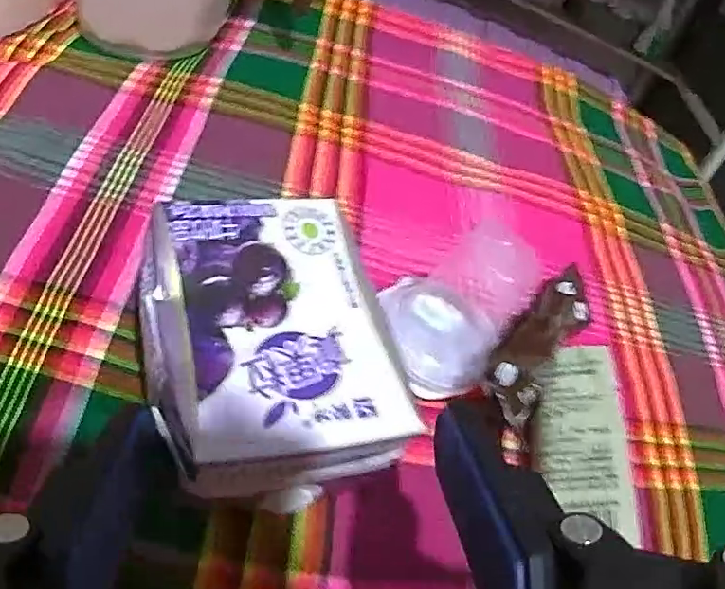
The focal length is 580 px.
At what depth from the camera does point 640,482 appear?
0.178m

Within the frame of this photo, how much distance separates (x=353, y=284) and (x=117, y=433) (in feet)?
0.209

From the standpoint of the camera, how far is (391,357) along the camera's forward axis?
125 millimetres

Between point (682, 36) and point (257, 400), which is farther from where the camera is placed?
point (682, 36)

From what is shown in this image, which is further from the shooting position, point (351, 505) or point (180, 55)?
point (180, 55)

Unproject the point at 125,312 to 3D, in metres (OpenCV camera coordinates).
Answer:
(-0.065, 0.006, 0.152)

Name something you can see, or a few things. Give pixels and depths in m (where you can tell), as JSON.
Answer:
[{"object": "purple-and-white juice carton", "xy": [272, 341], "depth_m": 0.120}, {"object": "paper label", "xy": [585, 426], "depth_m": 0.161}, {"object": "brown wrapper", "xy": [547, 331], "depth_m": 0.183}, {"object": "clear plastic cup", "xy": [452, 312]}]

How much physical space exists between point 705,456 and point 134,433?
20.7 centimetres

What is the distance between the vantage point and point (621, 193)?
302 mm

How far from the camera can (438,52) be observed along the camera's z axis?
330 millimetres

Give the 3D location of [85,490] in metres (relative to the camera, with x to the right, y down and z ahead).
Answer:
(-0.044, 0.033, 0.084)

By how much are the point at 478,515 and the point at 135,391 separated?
0.301 feet

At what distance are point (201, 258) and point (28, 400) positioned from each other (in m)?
0.058

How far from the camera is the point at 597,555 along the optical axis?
73mm

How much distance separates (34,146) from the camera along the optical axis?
0.579ft

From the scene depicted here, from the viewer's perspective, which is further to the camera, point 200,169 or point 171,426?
point 200,169

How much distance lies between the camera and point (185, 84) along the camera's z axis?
230 millimetres

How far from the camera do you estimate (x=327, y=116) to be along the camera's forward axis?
0.249m
